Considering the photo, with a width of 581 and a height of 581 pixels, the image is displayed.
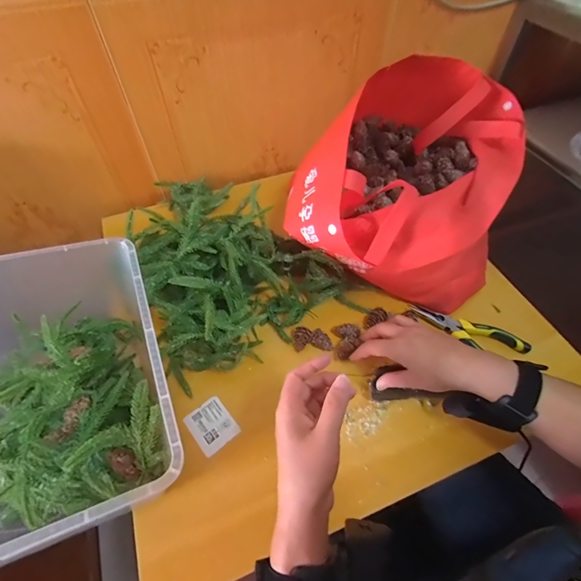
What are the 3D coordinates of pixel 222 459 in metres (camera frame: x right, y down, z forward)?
(-0.079, 0.196, 0.409)

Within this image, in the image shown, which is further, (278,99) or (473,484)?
(278,99)

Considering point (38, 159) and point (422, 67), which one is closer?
point (422, 67)

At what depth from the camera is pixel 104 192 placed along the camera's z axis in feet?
2.132

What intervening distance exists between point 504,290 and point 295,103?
468 millimetres

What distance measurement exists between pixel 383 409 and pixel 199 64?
566 millimetres

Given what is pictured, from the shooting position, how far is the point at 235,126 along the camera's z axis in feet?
2.075

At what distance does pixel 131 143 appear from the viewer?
23.50 inches

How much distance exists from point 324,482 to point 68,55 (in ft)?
1.988

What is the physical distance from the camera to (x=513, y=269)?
27.41 inches

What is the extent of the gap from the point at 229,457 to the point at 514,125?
59.8cm

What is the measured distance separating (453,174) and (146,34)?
1.567ft

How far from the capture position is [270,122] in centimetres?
64.6

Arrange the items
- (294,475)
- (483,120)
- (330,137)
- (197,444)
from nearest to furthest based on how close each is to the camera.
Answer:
(294,475) → (197,444) → (330,137) → (483,120)

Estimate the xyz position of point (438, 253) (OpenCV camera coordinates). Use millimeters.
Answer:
(183, -46, 436)

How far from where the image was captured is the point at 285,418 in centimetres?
29.6

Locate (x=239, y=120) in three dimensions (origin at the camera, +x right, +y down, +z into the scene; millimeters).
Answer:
(-91, -302, 627)

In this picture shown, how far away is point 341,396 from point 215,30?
532 millimetres

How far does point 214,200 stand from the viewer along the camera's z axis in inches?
24.61

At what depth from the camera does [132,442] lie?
340mm

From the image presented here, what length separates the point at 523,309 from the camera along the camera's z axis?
1.735ft

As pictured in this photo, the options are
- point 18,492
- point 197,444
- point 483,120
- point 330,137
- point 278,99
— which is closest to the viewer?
point 18,492

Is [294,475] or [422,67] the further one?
[422,67]
